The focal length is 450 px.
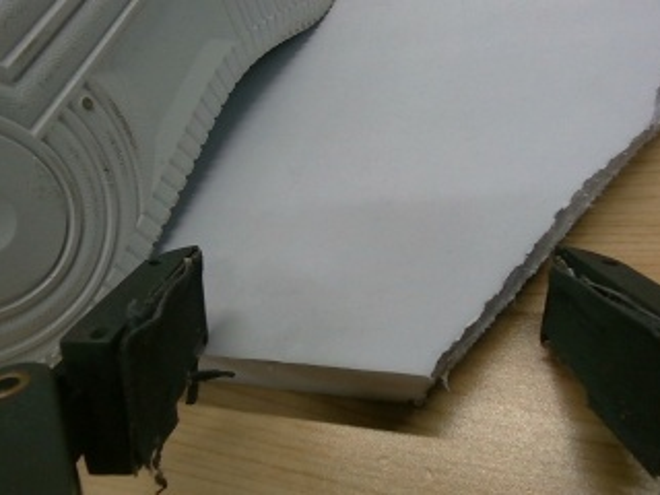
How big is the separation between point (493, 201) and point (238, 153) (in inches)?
3.34

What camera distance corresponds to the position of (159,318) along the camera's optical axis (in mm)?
75

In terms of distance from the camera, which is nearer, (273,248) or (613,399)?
(613,399)

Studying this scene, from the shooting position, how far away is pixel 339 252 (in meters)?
0.116

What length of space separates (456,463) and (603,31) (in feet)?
0.431

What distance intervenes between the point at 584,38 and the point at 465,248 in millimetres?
85

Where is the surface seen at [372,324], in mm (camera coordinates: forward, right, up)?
(102, 10, -18)

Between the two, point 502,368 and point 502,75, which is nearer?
point 502,368

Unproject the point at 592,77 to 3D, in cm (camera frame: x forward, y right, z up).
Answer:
(12.5, 7.5, 4.8)

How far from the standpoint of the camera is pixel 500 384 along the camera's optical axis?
102mm

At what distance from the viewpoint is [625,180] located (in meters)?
0.125

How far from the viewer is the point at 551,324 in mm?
89

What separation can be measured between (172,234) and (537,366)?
0.108 meters

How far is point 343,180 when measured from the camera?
13.1 centimetres

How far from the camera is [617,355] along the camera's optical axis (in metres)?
0.068

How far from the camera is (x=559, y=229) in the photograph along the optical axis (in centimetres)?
10.6

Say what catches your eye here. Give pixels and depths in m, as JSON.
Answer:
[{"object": "sneaker sole", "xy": [13, 176], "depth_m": 0.091}]

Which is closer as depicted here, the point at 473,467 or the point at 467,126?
the point at 473,467
